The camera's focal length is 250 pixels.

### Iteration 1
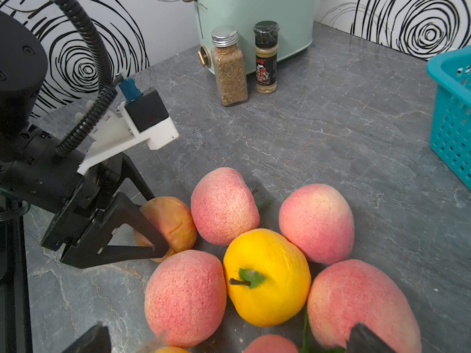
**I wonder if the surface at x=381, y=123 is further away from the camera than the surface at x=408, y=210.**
yes

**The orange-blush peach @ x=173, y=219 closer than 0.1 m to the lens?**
no

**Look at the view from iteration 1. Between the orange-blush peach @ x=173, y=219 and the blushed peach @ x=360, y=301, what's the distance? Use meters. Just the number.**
0.178


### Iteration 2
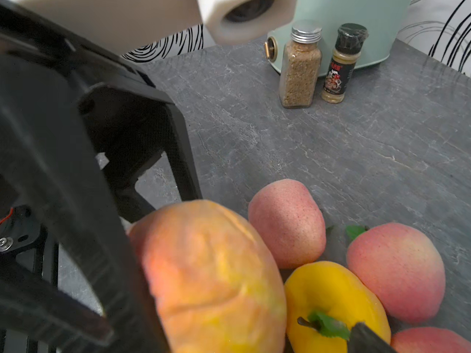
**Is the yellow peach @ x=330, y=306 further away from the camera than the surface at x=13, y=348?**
no

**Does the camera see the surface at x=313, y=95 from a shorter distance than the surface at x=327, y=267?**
no

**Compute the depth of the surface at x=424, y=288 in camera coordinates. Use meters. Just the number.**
0.196


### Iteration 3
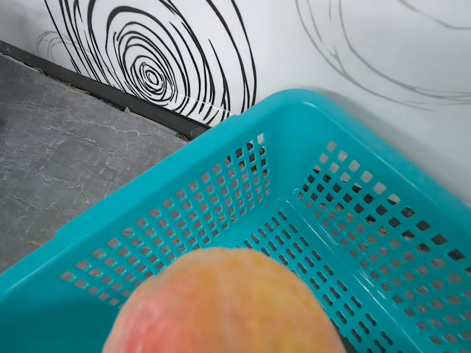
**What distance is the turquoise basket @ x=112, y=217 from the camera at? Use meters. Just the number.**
0.152

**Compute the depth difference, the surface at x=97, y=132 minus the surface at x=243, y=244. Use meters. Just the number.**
0.075

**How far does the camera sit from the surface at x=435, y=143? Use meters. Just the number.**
0.227

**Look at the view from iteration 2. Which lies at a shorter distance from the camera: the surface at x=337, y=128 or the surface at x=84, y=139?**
surface at x=84, y=139


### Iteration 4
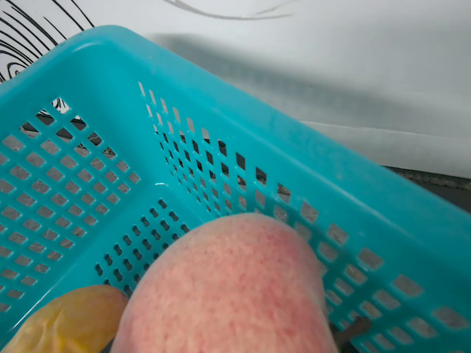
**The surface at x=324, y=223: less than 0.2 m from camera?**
yes

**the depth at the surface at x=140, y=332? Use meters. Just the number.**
0.064

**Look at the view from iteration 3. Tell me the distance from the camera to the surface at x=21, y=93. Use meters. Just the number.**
0.357


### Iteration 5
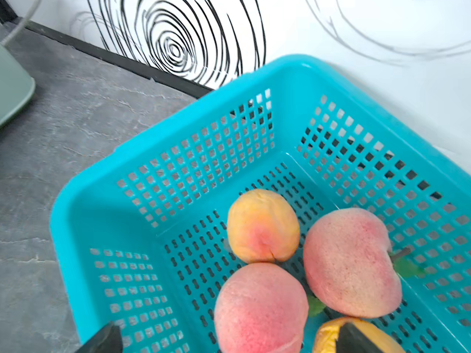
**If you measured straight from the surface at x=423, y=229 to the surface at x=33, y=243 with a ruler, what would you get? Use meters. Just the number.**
0.399


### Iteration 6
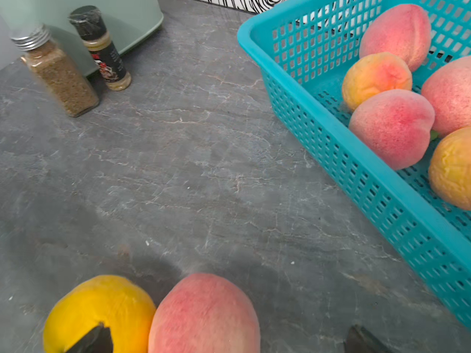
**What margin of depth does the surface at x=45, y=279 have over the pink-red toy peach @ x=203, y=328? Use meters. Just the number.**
0.099

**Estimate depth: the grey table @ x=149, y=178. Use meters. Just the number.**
0.306

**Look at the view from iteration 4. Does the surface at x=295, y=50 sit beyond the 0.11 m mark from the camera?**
yes

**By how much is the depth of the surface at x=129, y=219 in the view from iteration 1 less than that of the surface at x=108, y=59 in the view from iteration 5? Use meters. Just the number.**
0.232

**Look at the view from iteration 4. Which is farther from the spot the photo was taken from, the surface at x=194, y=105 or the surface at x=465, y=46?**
surface at x=465, y=46

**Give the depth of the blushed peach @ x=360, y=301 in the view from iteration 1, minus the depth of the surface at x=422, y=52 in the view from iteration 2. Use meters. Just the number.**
-0.377

